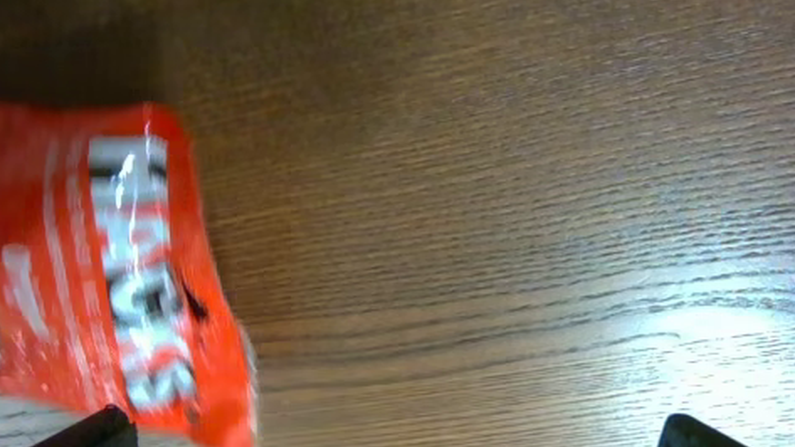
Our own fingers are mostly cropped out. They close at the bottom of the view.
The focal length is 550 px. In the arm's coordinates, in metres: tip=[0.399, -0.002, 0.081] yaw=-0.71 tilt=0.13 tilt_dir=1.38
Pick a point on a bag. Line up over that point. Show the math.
Bag: pixel (41, 281)
Going straight down, the gripper lands at: (412, 263)
Error right in the picture ≈ -0.099 m
Error up in the picture ≈ 0.007 m, ignoring height (the point only appears below the landing spot because of the viewpoint)
Picture right, in the arm's axes = (cos(yaw), sin(yaw)) = (cos(-0.71), sin(-0.71)) = (0.758, -0.652)
Picture up, in the arm's axes = (-sin(yaw), cos(yaw)) = (0.652, 0.758)
Move = error right × picture right + error up × picture up = -0.099 × (0.758, -0.652) + 0.007 × (0.652, 0.758) = (-0.070, 0.070) m
Goal = tip + move = (0.399, -0.002) + (-0.070, 0.070) = (0.329, 0.068) m
Distance to move = √((-0.070)² + 0.070²) = 0.099 m
Lined up before moving (within 0.02 m)? 0.099 ≥ 0.02, so no
